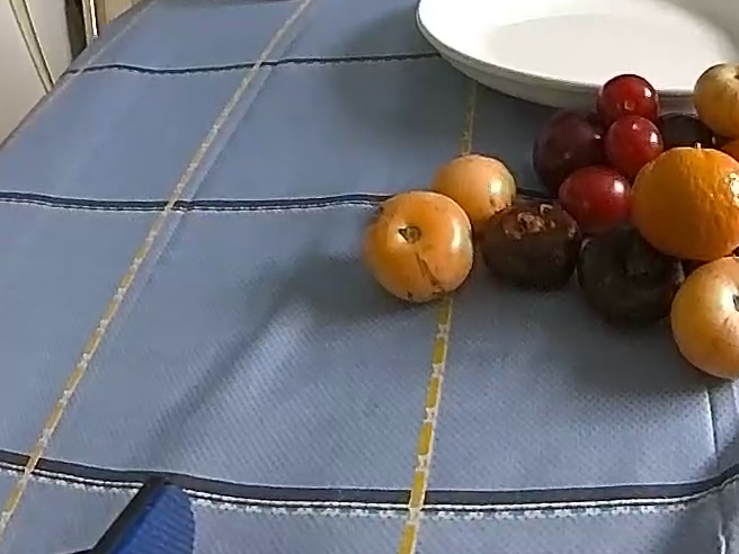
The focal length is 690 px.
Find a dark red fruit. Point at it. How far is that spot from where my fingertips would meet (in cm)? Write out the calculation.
Where the fingertips would meet: at (472, 466), depth ≈ 13.1 cm
Dark red fruit: at (567, 141), depth ≈ 31.5 cm
Forward = object depth − fingertip depth = 31.5 − 13.1 = 18.4 cm
Right of the fingertips ≈ 4.4 cm
Down from the fingertips ≈ -10.2 cm
Distance = √(forward² + right² + down²) = √(18.4² + 4.4² + (-10.2)²) = 21.5 cm
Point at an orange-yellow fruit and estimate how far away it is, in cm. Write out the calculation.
Pixel: (692, 197)
Opposite edges: (693, 148), (693, 260)
Size in pixels = 260 − 148 = 112 px
True size ≈ 4.1 cm
Depth = focal length × true size / size in pixels = 690 × 4.1 / 112 = 25.3 cm
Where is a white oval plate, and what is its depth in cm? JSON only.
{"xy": [548, 25], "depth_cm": 47.2}
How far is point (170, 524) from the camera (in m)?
0.100
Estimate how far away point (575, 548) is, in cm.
20.1
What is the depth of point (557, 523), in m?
0.208
